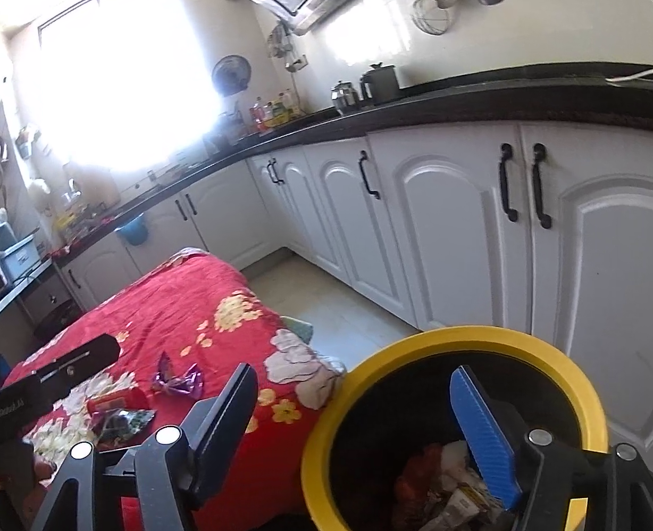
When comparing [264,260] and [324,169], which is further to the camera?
[264,260]

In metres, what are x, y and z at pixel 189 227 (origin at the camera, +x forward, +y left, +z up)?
(1.713, 0.769, 0.217)

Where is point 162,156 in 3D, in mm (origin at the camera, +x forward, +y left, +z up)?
(2010, 1166, 777)

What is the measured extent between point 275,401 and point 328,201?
88.3 centimetres

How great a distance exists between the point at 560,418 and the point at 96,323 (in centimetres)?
86.7

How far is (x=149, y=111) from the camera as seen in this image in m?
1.88

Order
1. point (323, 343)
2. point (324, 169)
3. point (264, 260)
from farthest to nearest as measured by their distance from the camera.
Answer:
point (264, 260)
point (323, 343)
point (324, 169)

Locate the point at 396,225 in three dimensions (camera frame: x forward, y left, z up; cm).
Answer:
(78.5, -17.2, 9.8)

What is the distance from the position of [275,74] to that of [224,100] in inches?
16.68

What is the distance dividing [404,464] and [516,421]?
38.3 centimetres

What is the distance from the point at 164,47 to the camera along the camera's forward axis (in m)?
1.77

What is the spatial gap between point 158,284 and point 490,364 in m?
0.67

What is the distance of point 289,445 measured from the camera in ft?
0.82

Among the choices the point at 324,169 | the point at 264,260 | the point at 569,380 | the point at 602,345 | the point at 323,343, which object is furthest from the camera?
the point at 264,260

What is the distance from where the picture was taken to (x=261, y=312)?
39.7 centimetres

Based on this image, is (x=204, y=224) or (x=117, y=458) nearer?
(x=117, y=458)

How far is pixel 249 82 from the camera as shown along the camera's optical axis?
82.48 inches

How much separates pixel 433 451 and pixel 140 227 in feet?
5.55

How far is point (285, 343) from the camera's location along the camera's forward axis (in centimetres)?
33.6

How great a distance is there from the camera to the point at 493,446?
0.229 feet

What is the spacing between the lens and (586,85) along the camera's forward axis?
0.23 meters

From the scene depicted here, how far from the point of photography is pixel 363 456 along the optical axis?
0.32 meters

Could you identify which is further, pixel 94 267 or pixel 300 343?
pixel 94 267
